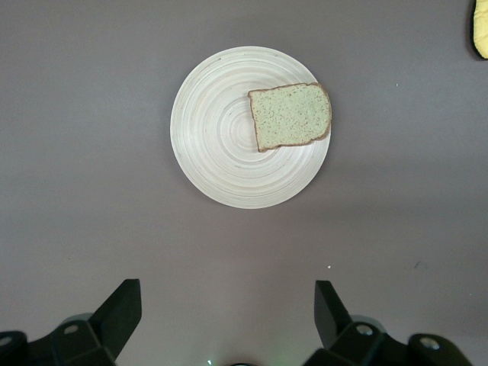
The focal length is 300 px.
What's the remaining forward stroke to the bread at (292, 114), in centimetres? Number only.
39.4
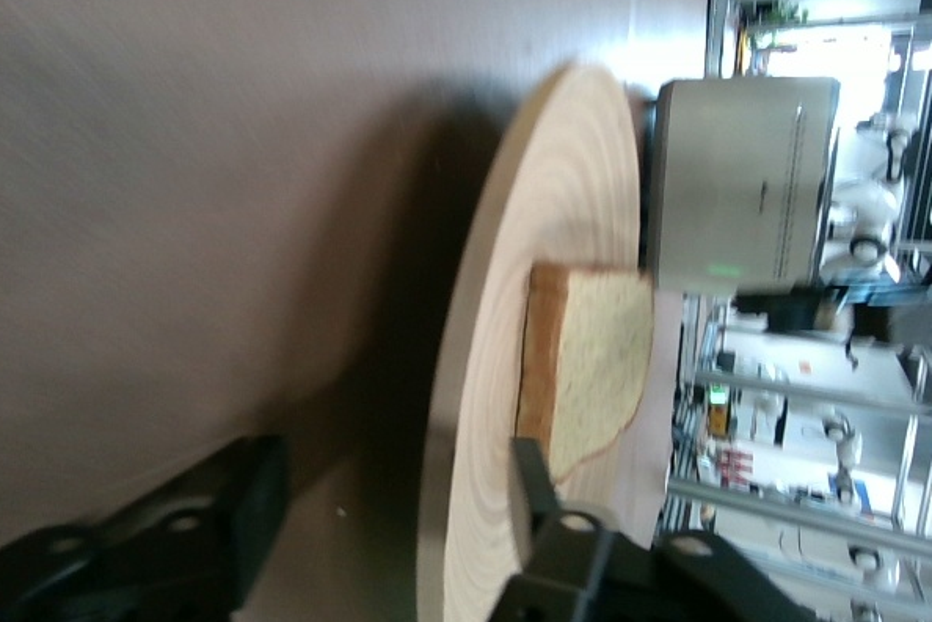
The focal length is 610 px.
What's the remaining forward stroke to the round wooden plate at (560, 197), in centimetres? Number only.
14.4
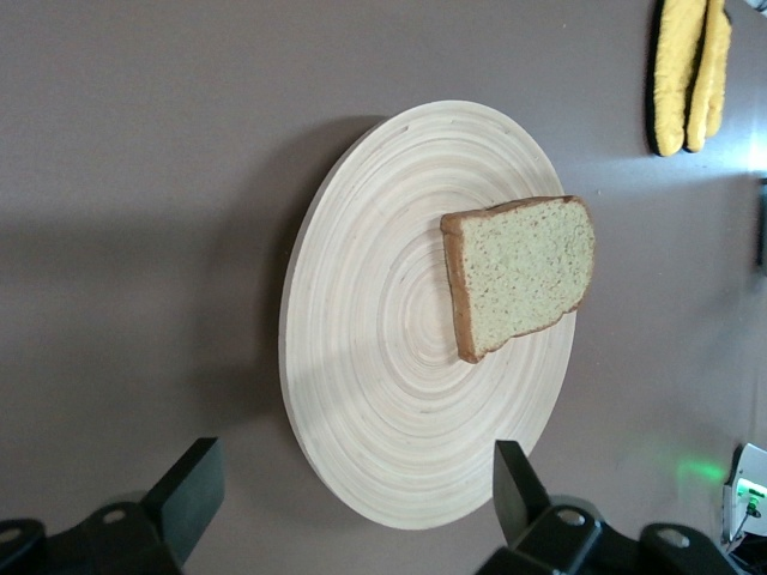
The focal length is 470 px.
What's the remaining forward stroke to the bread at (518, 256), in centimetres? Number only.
20.9
